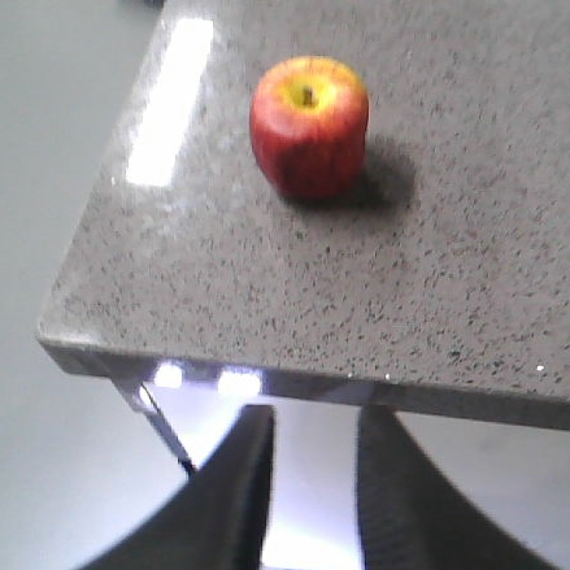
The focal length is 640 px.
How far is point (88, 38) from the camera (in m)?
1.804
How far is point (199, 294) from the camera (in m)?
0.343
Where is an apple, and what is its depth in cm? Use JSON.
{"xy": [309, 123], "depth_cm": 32.0}
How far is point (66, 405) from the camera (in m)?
1.218
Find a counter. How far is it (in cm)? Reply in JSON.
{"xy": [527, 260], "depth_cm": 34.8}
